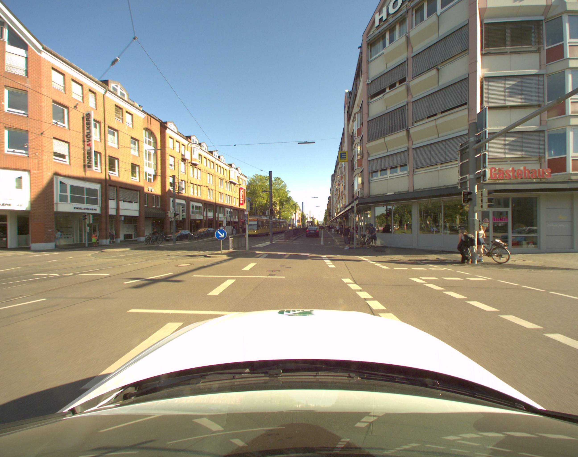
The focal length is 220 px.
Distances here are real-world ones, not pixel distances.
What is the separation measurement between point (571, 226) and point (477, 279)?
11349 mm

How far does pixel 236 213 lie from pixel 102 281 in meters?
56.3

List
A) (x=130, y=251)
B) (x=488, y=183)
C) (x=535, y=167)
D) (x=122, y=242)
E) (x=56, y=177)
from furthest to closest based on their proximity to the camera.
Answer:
(x=122, y=242), (x=56, y=177), (x=130, y=251), (x=535, y=167), (x=488, y=183)

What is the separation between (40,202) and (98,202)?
14.7 feet

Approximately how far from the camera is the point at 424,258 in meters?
10.8

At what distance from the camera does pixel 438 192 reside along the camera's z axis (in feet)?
41.6

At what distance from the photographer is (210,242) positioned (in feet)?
69.6

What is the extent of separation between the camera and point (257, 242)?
2105 centimetres

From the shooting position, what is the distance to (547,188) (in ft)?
36.2

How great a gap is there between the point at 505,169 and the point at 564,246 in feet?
19.1

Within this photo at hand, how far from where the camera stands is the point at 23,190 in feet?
58.3

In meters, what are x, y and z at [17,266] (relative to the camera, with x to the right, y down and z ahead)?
(-11.62, 1.65, 9.12)

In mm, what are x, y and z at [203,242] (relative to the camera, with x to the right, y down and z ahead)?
(-8903, 1542, 21626)

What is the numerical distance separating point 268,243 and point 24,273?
13793 millimetres

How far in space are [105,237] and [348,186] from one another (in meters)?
28.4

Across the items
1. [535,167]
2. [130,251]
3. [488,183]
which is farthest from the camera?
[130,251]

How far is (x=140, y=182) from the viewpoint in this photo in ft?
93.2

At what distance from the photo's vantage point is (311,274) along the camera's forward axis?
23.5 feet

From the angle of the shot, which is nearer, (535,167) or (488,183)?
(488,183)

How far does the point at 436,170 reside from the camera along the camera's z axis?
13237 mm

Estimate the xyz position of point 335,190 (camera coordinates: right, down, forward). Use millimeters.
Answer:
(11073, -9290, 56116)

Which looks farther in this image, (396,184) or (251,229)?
(251,229)

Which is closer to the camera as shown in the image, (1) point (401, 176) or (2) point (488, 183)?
(2) point (488, 183)
